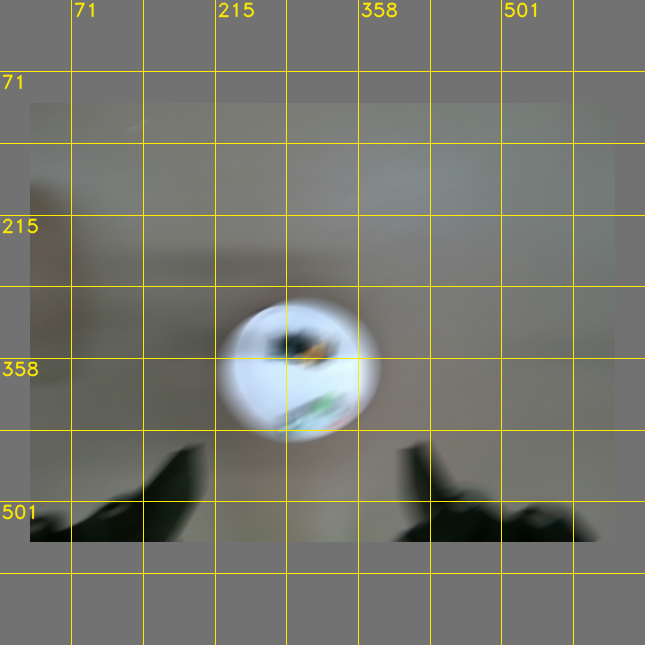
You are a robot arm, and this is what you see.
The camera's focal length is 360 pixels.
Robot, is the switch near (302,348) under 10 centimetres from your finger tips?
no
